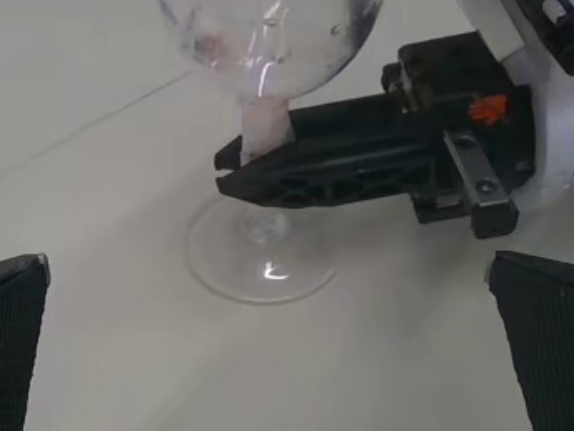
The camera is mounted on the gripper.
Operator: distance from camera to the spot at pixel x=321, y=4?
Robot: 180mm
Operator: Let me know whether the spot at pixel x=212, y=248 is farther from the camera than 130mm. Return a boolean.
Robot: true
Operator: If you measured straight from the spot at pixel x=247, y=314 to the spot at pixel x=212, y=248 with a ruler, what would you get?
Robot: 40mm
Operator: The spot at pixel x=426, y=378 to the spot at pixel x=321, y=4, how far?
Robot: 129mm
